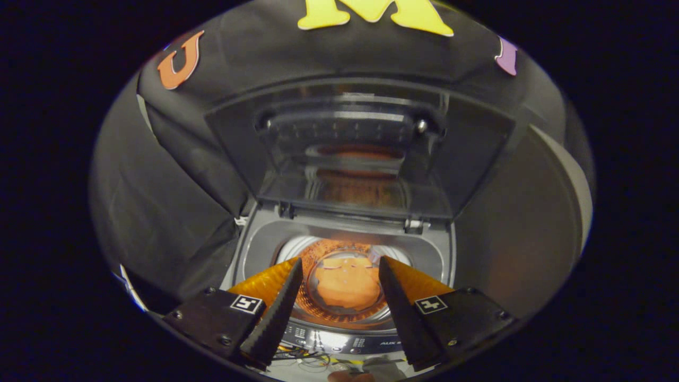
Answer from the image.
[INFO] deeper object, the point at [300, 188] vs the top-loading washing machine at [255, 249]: the top-loading washing machine at [255, 249]
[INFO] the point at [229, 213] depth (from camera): 0.924 meters
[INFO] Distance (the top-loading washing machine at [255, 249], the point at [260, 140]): 0.229 meters
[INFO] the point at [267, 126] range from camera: 0.156 meters
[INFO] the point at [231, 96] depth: 0.366 meters
